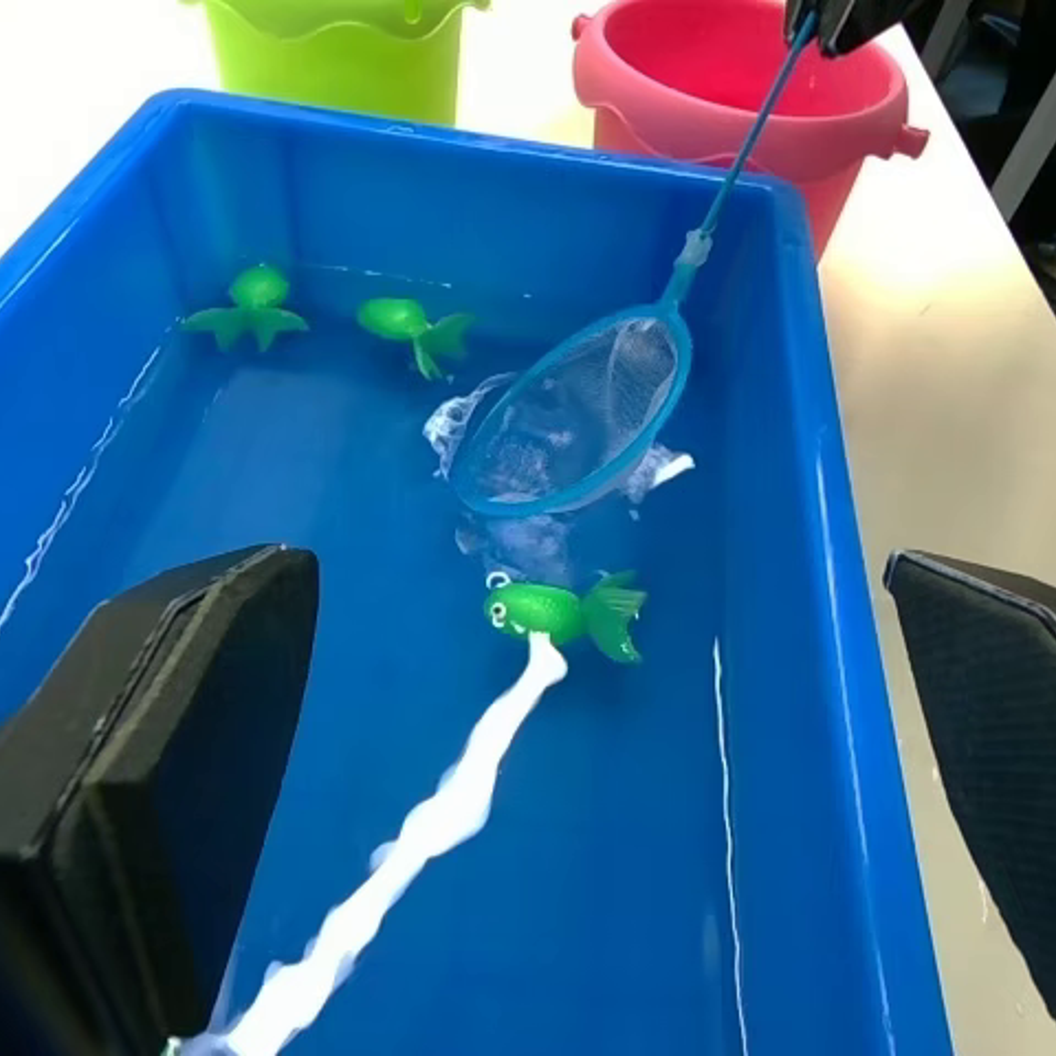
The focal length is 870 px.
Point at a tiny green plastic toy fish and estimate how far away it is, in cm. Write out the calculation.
Location: (392, 317)
Endpoints: (359, 324), (463, 351)
Apparent size = √((463 − 359)² + (351 − 324)²) = 107 px
Real size ≈ 3.3 cm
Distance from the camera = focal length × real size / apparent size = 870 × 3.3 / 107 = 26.8 cm
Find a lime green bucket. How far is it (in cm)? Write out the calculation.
Location: (377, 56)
Endpoints: (218, 62), (458, 62)
Apparent size = 458 − 218 = 240 px
Real size ≈ 8.0 cm
Distance from the camera = focal length × real size / apparent size = 870 × 8.0 / 240 = 29.0 cm
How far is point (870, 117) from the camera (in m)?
0.247
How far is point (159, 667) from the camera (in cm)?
6.5
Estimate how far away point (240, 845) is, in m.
0.074
